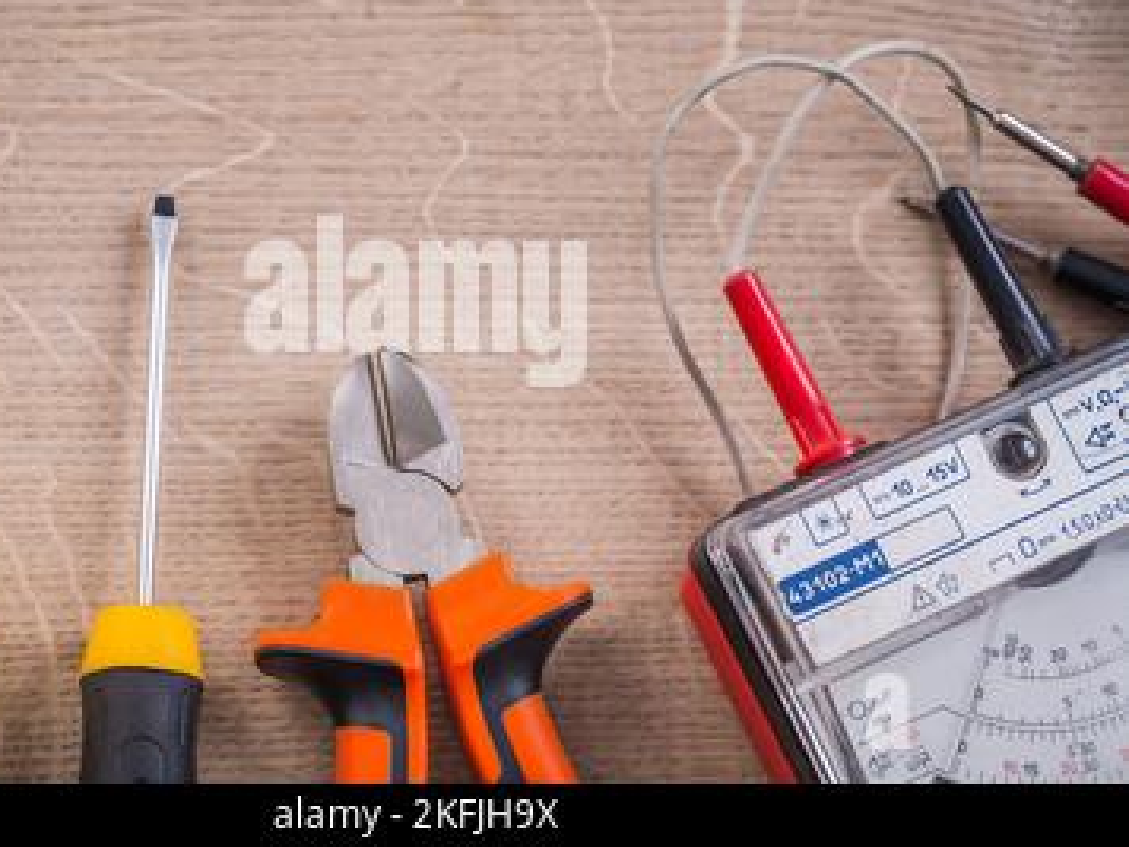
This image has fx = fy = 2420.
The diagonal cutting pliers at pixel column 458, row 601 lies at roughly 427 mm from the camera.
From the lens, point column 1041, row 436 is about 427 mm away.
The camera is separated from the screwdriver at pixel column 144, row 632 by 423 mm.
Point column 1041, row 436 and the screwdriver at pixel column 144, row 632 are 162 mm apart.
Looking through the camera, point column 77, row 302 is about 459 mm away.
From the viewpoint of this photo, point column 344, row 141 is 469 mm away.
